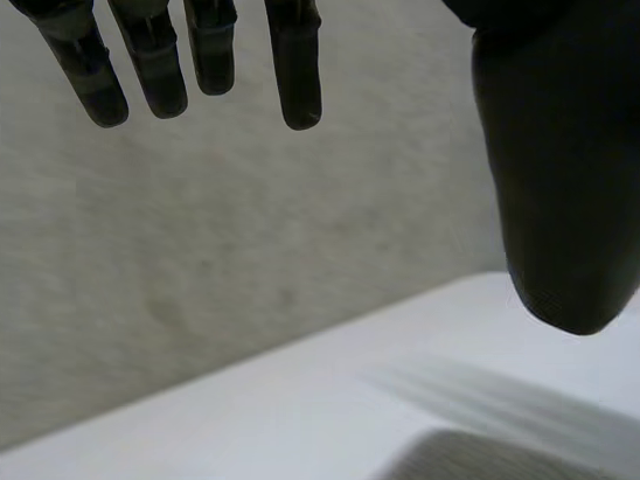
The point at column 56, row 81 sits 51 centimeters from the camera.
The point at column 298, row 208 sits 65 centimeters from the camera.
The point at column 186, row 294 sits 60 centimeters from the camera.
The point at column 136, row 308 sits 57 centimeters from the camera.
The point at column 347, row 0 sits 66 centimeters from the camera.
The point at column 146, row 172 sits 56 centimeters from the camera.
